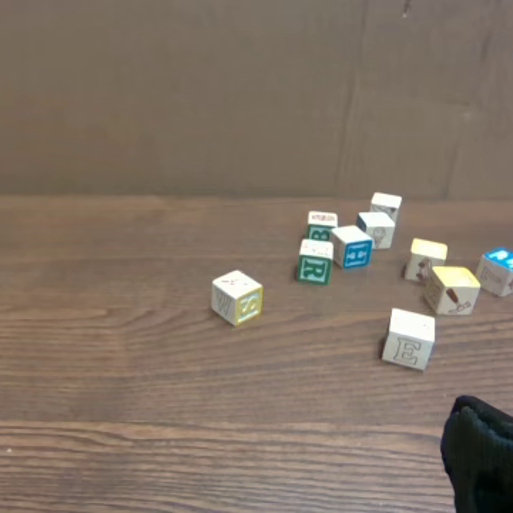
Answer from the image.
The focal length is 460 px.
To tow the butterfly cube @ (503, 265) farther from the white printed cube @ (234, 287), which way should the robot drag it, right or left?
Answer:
right
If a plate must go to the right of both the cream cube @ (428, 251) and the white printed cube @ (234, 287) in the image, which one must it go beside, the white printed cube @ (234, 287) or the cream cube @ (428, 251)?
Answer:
the cream cube
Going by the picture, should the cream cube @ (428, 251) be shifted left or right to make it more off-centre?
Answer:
right
